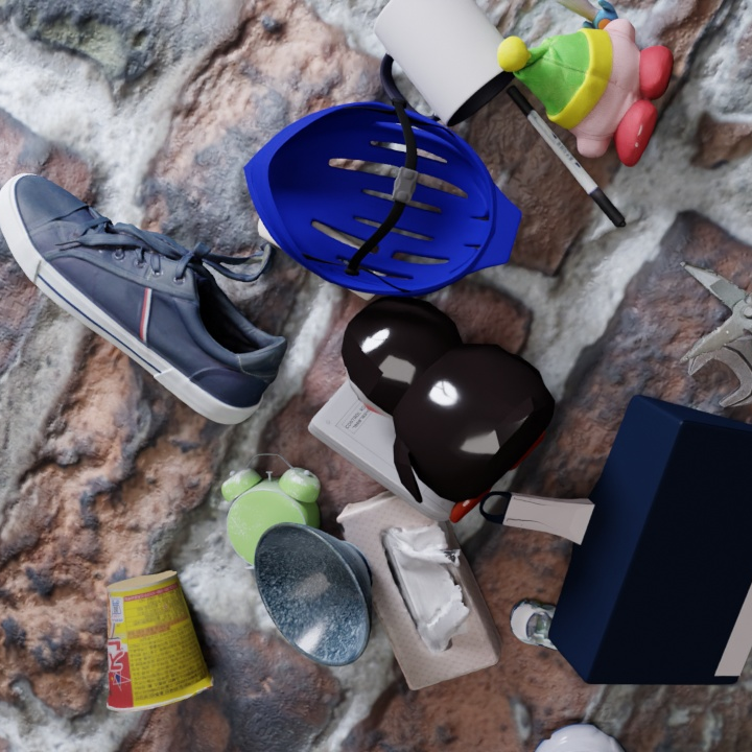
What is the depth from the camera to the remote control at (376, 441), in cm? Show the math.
Edge pixels: (326, 402), (452, 510)
Real size across the view: about 14.7 cm
Apparent size = sqrt((452 - 326)^2 + (510 - 402)^2) = 166 px
Focal length: about 960 px
Depth = focal length * real size / apparent size = 960 * 14.7 / 166 = 85.0 cm
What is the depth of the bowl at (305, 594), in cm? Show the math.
Edge pixels: (317, 528), (317, 663)
Real size across the view: about 12.0 cm
Apparent size = 663 - 528 = 135 px
Depth = focal length * real size / apparent size = 960 * 12.0 / 135 = 85.3 cm
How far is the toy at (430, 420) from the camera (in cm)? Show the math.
Edge pixels: (360, 311), (510, 470)
Real size across the view: about 18.2 cm
Apparent size = sqrt((510 - 360)^2 + (470 - 311)^2) = 219 px
Depth = focal length * real size / apparent size = 960 * 18.2 / 219 = 79.8 cm
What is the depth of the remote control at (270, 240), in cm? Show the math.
Edge pixels: (257, 226), (370, 300)
Real size across the view: about 12.1 cm
Apparent size = sqrt((370 - 257)^2 + (300 - 226)^2) = 135 px
Depth = focal length * real size / apparent size = 960 * 12.1 / 135 = 86.0 cm
